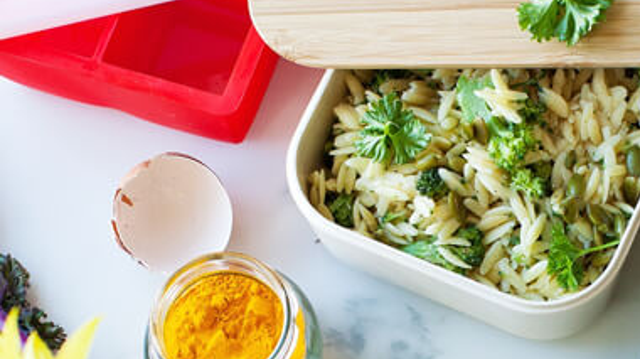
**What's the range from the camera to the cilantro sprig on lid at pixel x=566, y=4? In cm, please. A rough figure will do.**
61 cm

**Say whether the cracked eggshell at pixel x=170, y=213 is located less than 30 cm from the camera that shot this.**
nope

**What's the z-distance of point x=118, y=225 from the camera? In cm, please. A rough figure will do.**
67 cm

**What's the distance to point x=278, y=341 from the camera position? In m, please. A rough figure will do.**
0.61 m

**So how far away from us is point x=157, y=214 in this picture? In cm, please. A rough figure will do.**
68 cm

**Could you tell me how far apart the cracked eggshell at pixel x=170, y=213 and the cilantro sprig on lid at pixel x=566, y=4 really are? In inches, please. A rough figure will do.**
8 in

